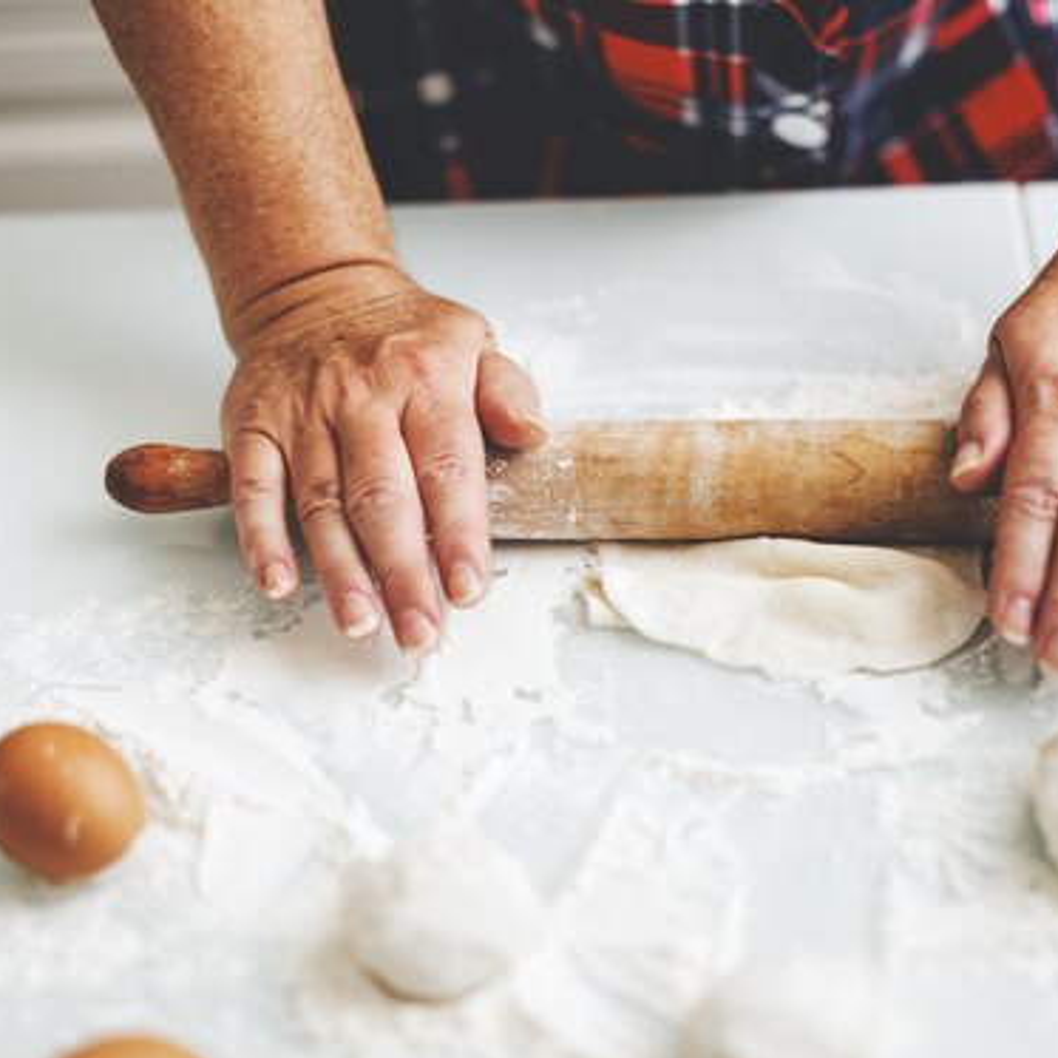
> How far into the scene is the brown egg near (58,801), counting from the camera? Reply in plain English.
87.5 centimetres from the camera.
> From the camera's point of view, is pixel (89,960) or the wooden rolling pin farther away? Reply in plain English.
The wooden rolling pin is the farther one.
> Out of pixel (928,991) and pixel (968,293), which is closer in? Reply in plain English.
That would be pixel (928,991).
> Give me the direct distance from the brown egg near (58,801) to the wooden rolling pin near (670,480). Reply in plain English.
~27.3 centimetres
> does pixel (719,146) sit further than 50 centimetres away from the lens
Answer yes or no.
yes
